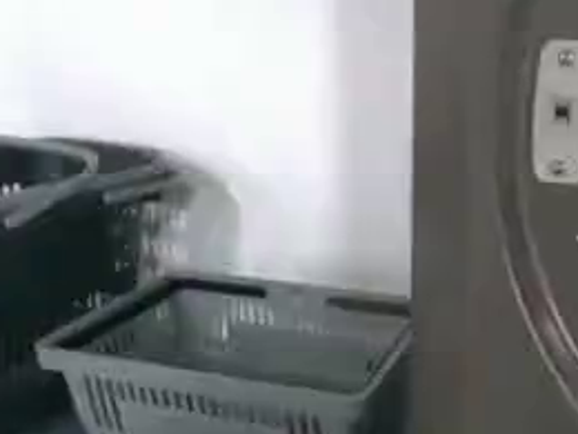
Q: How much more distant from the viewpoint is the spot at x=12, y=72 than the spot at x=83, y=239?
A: 2.9 cm
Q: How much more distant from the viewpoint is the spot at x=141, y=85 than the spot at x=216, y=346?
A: 2.3 cm
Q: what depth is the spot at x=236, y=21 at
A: 14.1 cm
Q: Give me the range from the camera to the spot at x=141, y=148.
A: 14.9 cm
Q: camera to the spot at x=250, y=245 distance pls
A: 15.5 cm
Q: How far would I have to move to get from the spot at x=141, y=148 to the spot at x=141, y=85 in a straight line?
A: 1.3 cm
